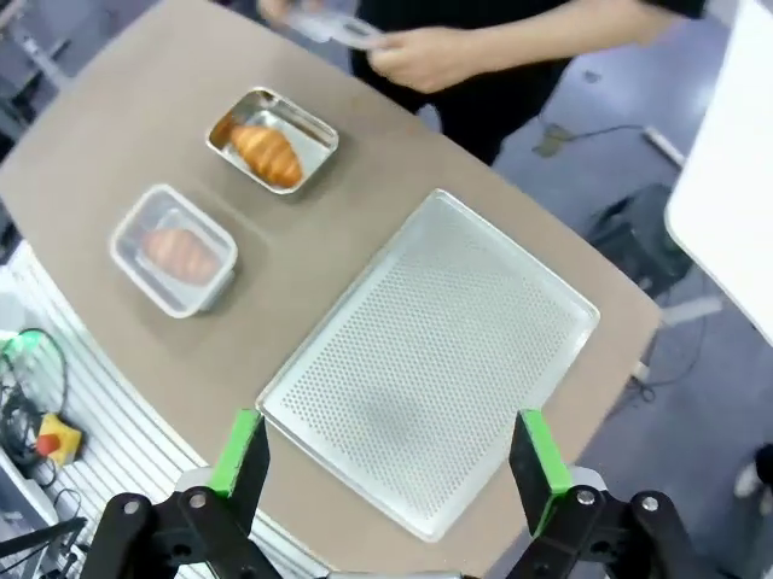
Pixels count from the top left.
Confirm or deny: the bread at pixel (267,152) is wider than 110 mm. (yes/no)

No

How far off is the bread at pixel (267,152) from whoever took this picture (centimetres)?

Roughly 59.3 cm.

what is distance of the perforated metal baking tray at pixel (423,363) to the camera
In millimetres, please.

Roughly 579 mm.

